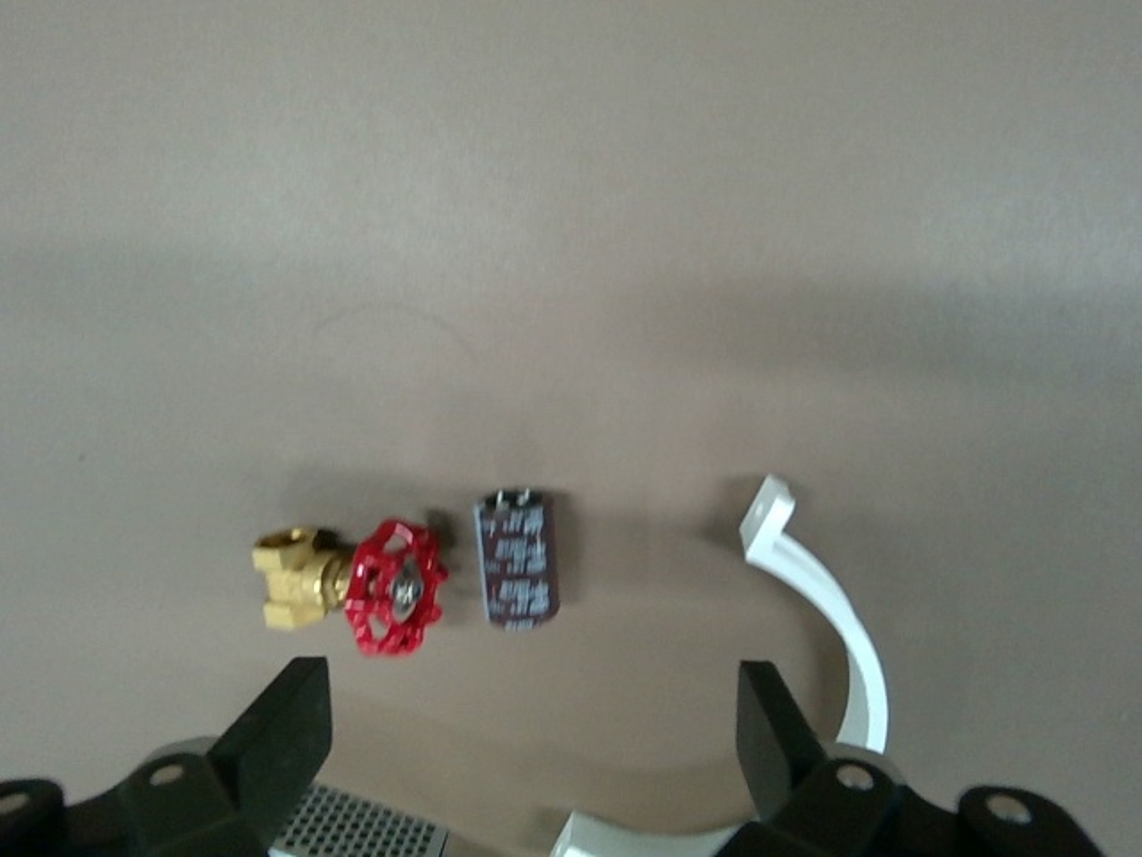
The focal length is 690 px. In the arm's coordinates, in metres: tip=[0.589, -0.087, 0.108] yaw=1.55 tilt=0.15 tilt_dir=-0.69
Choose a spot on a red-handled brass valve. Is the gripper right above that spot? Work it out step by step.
Red-handled brass valve: at (398, 572)
Going straight down, the gripper lands at: (576, 534)
Offset right in the image ≈ -0.061 m
Offset up in the image ≈ -0.002 m
Image right, in the arm's axes = (cos(yaw), sin(yaw)) = (cos(1.55), sin(1.55)) = (0.021, 1.000)
Image up, in the arm's axes = (-sin(yaw), cos(yaw)) = (-1.000, 0.021)
Move = offset right · image right + offset up · image up = -0.061 · (0.021, 1.000) + (-0.002) · (-1.000, 0.021) = (0.001, -0.061) m
Target = tip + move = (0.589, -0.087) + (0.001, -0.061) = (0.590, -0.148) m
Distance to move = √(0.001² + (-0.061)²) = 0.061 m
Lined up (within 0.02 m)? 0.061 ≥ 0.02, so no
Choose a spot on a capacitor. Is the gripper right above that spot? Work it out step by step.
Capacitor: at (513, 516)
Going straight down, the gripper lands at: (576, 534)
Offset right in the image ≈ -0.020 m
Offset up in the image ≈ 0.017 m
Image right, in the arm's axes = (cos(yaw), sin(yaw)) = (cos(1.55), sin(1.55)) = (0.021, 1.000)
Image up, in the arm's axes = (-sin(yaw), cos(yaw)) = (-1.000, 0.021)
Move = offset right · image right + offset up · image up = -0.020 · (0.021, 1.000) + 0.017 · (-1.000, 0.021) = (-0.017, -0.020) m
Target = tip + move = (0.589, -0.087) + (-0.017, -0.020) = (0.572, -0.107) m
Distance to move = √((-0.017)² + (-0.020)²) = 0.026 m
Lined up (within 0.02 m)? 0.026 ≥ 0.02, so no
